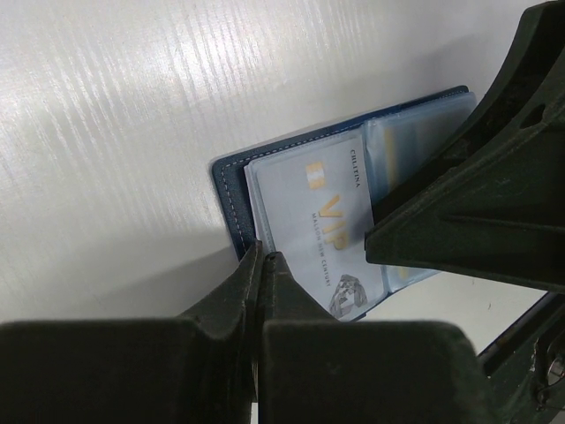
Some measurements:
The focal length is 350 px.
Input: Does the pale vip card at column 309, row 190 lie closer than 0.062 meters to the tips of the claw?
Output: yes
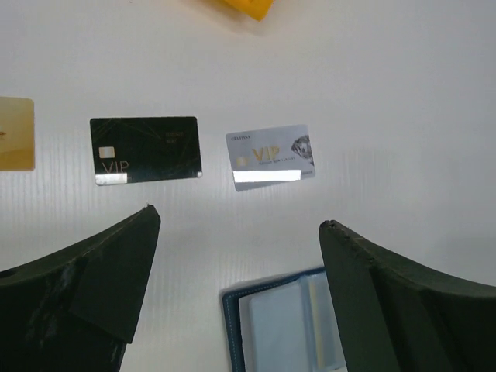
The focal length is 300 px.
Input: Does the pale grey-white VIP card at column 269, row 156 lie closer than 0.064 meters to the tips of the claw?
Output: no
